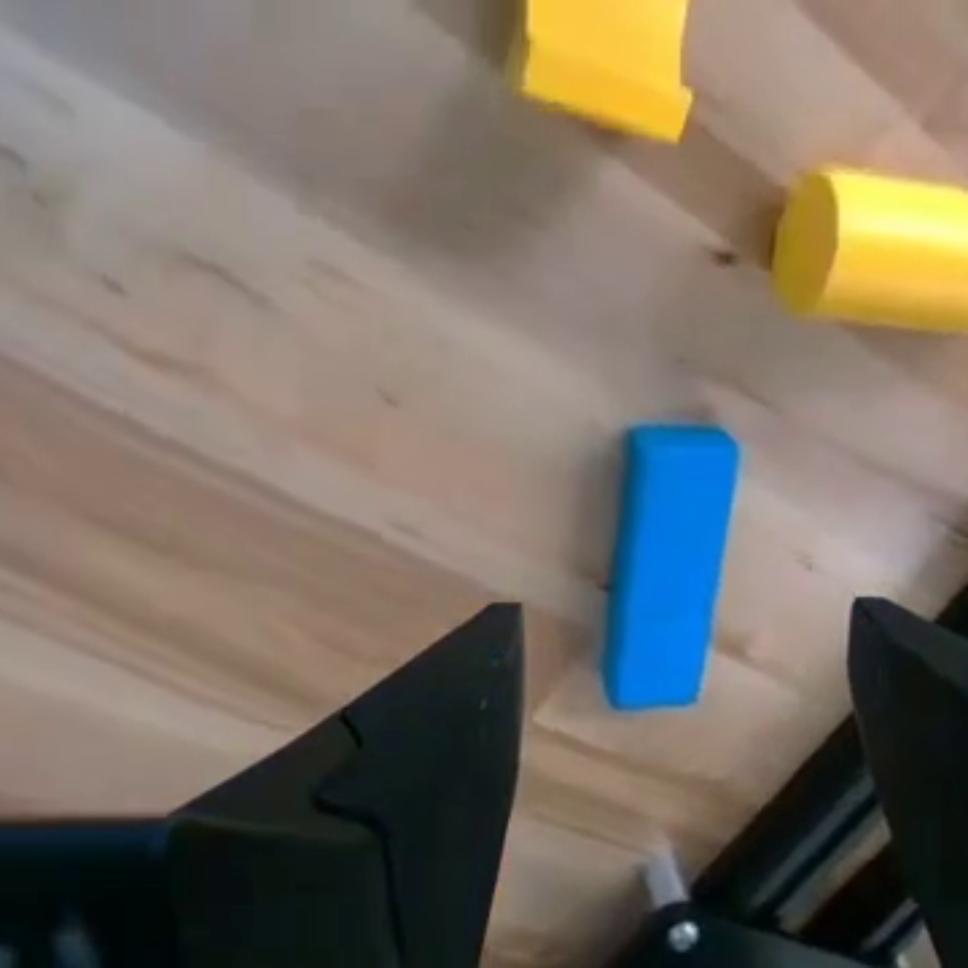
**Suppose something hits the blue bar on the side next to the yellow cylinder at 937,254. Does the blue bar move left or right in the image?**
Left

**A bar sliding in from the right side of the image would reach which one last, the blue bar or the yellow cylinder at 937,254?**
The blue bar

